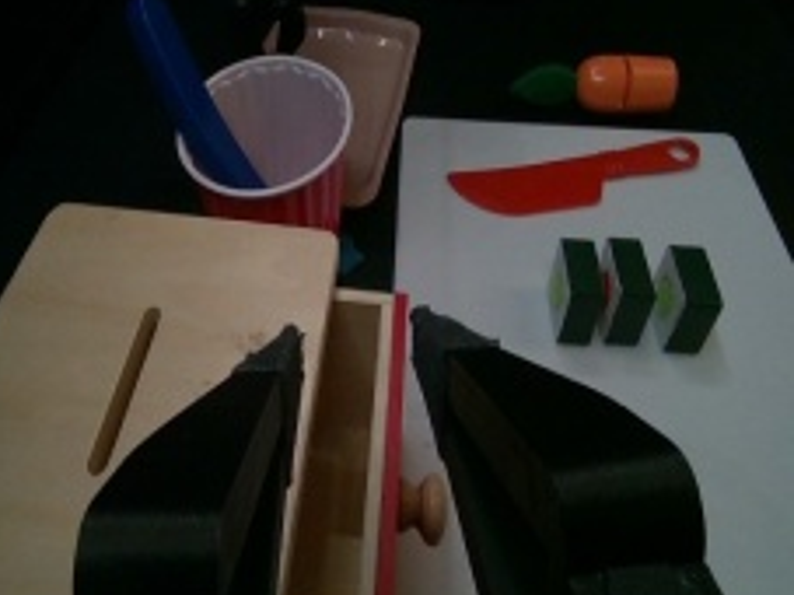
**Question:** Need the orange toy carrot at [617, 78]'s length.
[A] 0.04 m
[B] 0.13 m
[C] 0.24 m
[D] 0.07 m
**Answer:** B

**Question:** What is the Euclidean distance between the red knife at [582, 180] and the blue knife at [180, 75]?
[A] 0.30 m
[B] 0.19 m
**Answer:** A

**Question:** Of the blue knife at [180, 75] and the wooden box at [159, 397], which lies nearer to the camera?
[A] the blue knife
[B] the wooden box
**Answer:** B

